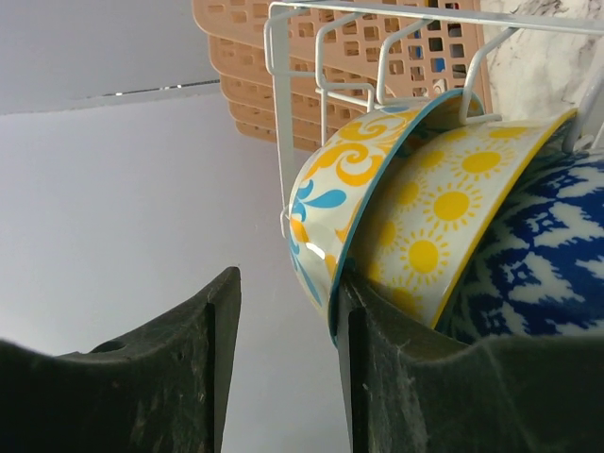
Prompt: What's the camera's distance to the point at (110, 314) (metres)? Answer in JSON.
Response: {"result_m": 0.637}

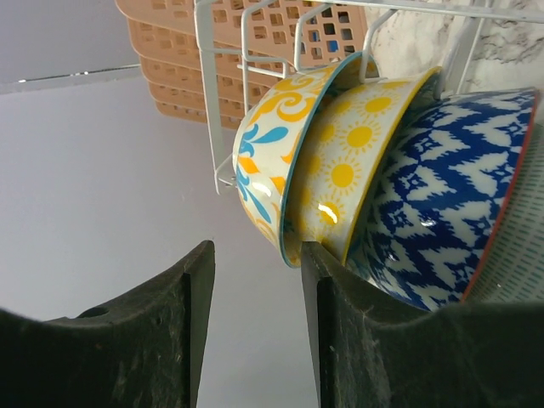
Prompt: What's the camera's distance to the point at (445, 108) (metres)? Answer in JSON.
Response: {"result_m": 0.133}

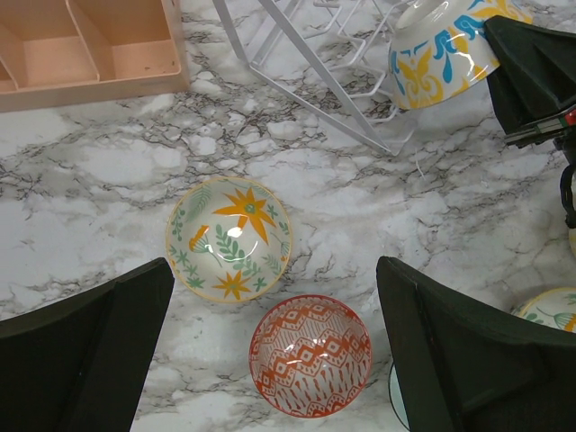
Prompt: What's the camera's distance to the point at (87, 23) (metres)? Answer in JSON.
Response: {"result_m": 0.341}

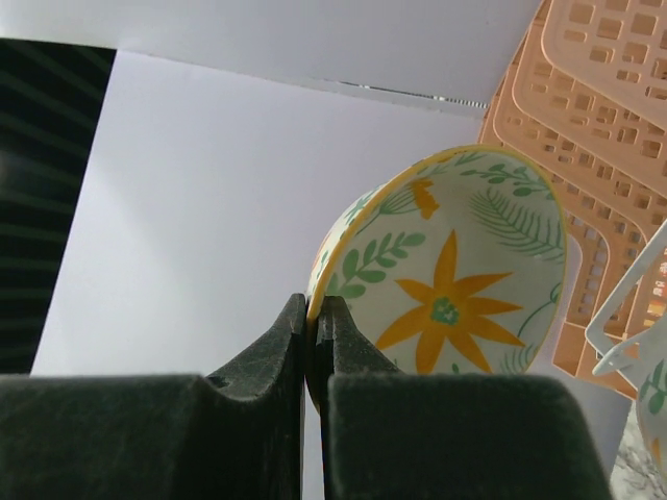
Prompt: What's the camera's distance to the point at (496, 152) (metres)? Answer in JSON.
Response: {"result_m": 0.152}

